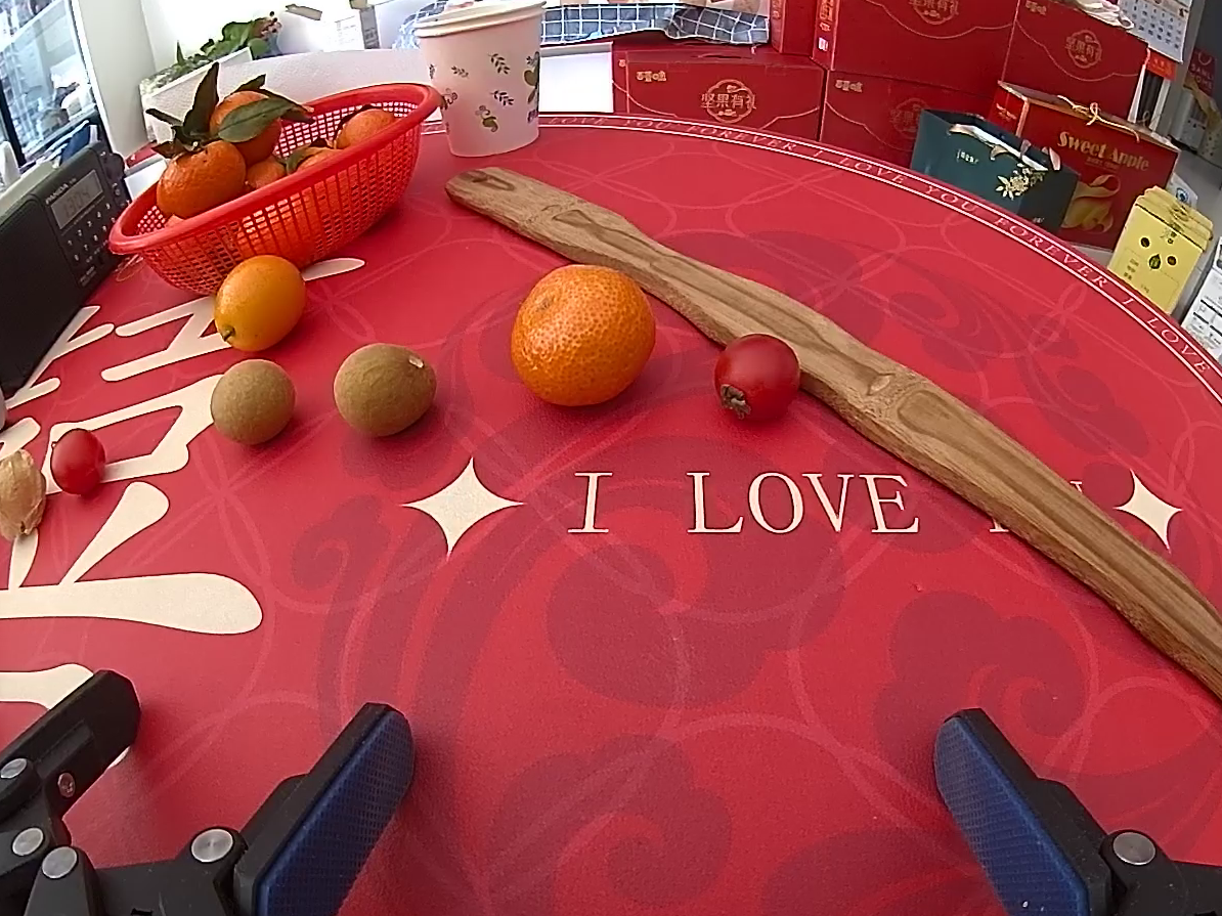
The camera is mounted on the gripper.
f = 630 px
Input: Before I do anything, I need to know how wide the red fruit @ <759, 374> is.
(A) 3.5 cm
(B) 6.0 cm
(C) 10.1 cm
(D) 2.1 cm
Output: (D) 2.1 cm
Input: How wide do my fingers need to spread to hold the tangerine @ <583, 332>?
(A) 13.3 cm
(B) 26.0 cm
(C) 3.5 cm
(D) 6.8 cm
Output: (C) 3.5 cm
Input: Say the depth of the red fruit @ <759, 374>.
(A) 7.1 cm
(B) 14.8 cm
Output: (B) 14.8 cm
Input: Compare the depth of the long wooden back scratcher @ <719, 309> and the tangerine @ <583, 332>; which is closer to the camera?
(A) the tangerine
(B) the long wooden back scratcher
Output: (A) the tangerine
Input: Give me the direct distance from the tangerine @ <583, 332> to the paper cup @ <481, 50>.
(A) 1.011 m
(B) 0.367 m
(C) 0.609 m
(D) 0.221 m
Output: (D) 0.221 m
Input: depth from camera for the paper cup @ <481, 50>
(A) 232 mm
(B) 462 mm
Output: (A) 232 mm
